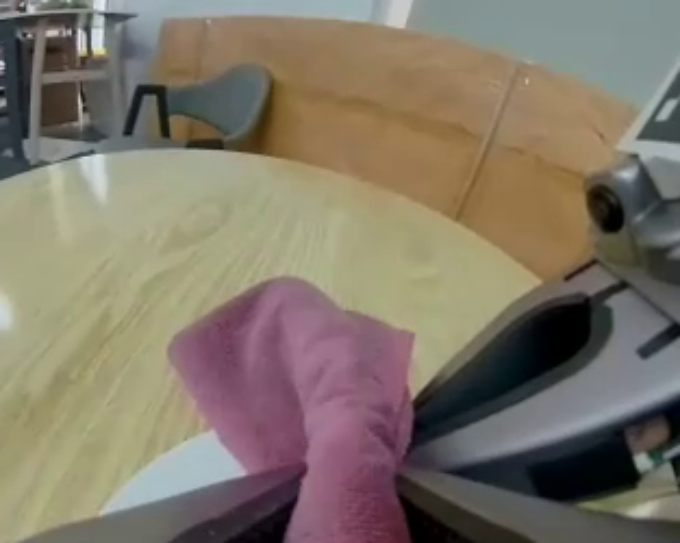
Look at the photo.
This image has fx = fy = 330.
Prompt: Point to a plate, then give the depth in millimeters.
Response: (153, 476), 93 mm

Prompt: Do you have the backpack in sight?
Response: no

